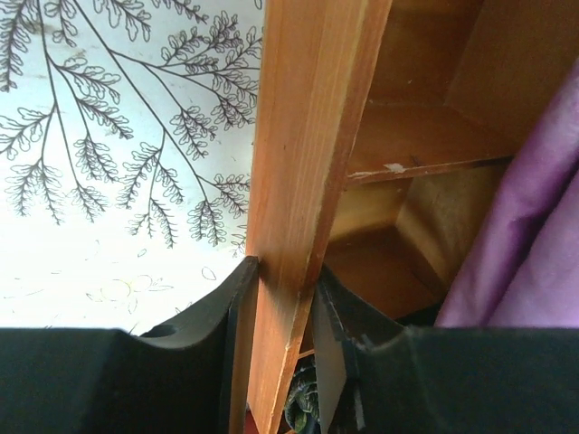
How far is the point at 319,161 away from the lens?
0.303 ft

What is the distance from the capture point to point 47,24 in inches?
3.36

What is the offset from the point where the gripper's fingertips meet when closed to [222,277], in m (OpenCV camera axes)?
(-0.029, 0.008, 0.018)

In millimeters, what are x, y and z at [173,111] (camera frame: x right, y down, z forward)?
(-38, -35, 111)

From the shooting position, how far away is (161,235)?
137 millimetres

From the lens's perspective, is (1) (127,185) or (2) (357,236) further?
(2) (357,236)

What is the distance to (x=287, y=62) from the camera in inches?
3.90

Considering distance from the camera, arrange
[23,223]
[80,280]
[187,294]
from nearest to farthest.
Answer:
1. [23,223]
2. [80,280]
3. [187,294]

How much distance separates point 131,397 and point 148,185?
9.7cm

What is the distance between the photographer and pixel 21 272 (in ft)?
0.398

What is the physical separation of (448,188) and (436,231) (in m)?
0.024

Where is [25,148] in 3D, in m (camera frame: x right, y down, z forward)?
(-0.076, -0.021, 0.099)

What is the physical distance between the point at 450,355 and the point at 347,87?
62 millimetres

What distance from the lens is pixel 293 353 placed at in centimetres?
14.0

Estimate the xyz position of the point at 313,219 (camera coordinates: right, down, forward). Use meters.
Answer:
(0.006, -0.001, 0.100)

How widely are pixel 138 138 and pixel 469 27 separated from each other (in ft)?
0.471

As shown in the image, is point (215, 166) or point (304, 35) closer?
point (304, 35)

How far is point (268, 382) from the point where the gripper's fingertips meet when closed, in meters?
0.058

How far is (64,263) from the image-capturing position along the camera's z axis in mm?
127

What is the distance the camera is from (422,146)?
13.4cm

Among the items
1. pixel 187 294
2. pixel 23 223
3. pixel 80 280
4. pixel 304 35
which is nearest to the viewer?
pixel 304 35

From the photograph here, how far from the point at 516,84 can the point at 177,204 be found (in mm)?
146

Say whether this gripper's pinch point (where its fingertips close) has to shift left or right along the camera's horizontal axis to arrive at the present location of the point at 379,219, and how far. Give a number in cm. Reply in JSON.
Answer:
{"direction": "right", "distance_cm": 5.2}

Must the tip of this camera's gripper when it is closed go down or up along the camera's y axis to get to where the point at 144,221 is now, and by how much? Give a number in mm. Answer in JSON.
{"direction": "up", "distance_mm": 19}

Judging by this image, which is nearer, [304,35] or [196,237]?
[304,35]

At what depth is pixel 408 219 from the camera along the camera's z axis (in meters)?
0.199

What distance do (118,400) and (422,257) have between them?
18.7 centimetres
